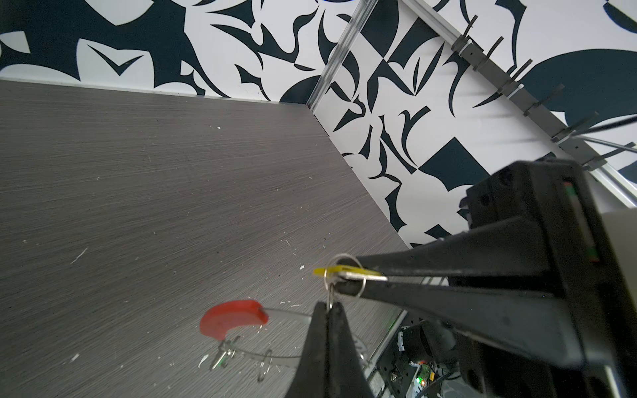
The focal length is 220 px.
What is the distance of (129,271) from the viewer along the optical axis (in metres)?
0.32

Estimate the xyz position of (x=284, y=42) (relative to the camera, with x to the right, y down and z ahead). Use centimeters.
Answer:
(-12.6, -41.5, 66.5)

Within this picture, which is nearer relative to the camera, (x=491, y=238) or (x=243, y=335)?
(x=491, y=238)

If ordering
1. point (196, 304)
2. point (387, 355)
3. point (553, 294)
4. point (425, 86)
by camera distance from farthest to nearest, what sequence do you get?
point (425, 86)
point (387, 355)
point (196, 304)
point (553, 294)

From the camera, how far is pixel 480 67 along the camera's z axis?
0.54 metres

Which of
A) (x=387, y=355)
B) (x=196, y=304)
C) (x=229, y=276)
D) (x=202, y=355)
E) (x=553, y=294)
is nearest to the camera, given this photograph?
(x=553, y=294)

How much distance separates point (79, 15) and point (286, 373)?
2.209 ft

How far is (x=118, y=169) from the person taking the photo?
38.8 centimetres

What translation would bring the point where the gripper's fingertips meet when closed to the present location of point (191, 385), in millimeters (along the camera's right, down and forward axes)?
(-175, 186, 194)

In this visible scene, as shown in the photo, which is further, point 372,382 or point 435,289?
point 372,382

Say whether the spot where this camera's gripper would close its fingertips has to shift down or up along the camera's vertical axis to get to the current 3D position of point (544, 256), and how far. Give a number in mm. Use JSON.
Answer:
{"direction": "up", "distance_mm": 28}

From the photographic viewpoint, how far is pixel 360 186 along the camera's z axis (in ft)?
2.52

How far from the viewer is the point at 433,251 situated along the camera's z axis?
89mm

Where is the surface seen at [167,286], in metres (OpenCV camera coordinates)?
(-0.239, 0.134, 0.332)

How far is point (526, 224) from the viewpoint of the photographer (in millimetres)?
86

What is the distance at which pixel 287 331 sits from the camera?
0.38 m

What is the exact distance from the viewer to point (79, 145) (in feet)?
1.24

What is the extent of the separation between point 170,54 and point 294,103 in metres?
0.42

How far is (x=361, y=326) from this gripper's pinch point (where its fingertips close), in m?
0.44

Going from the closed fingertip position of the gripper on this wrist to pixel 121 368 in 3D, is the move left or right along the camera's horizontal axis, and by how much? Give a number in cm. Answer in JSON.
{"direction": "left", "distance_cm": 24.5}

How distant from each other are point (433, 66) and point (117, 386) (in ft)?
2.81

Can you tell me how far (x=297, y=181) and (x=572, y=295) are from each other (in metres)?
0.56

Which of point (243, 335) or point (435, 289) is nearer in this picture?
point (435, 289)

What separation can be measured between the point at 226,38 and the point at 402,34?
19.79 inches

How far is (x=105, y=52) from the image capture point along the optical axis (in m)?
0.45

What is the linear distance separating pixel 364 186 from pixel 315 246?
404 mm

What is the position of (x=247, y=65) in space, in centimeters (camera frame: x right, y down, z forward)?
(-23.2, -34.1, 64.9)
